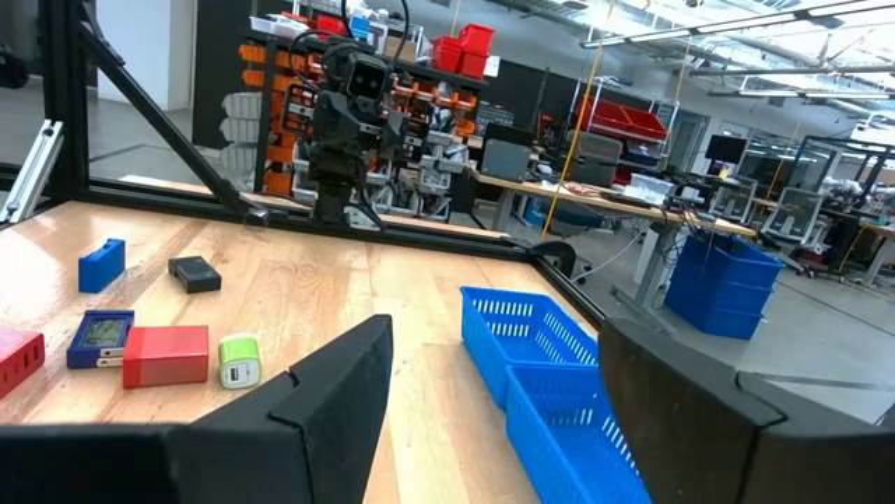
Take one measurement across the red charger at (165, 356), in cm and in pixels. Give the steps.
Real span ~ 4.5 cm
Edges: (165, 328), (165, 384)
Apparent span = 384 - 328 = 56 px
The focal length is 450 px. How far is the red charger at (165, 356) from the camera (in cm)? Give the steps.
Distance from the camera = focal length * real span / apparent span = 450 * 4.5 / 56 = 36.2 cm
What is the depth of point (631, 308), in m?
3.150
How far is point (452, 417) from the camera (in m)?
0.377
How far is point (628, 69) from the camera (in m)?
4.975
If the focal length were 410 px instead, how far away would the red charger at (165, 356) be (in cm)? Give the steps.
Distance from the camera = focal length * real span / apparent span = 410 * 4.5 / 56 = 32.9 cm
